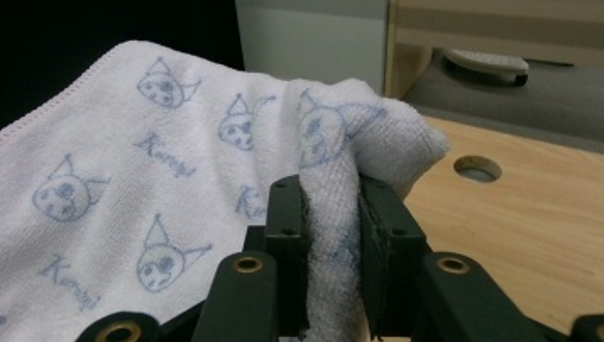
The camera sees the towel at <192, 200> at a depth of twelve centimetres.
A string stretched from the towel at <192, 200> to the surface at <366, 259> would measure six centimetres.
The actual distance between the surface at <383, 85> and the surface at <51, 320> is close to one hundred fifty-six centimetres.
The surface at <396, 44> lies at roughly one hundred forty-six centimetres from the camera.
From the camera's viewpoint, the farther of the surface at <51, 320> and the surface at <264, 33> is the surface at <264, 33>.
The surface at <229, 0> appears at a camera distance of one hundred forty-seven centimetres.
